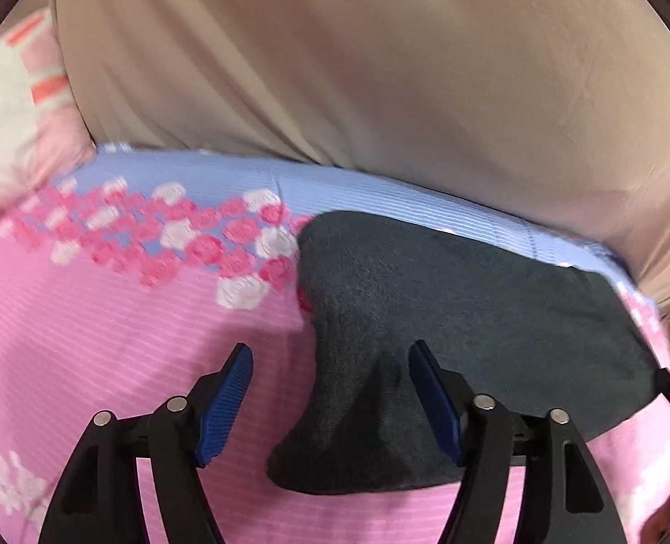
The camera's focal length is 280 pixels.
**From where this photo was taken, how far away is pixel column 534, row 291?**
19.0 centimetres

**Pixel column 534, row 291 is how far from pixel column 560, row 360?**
6.4 centimetres

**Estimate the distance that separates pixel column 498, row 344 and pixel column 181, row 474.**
18.1 centimetres

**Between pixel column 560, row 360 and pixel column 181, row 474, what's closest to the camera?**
Pixel column 181, row 474

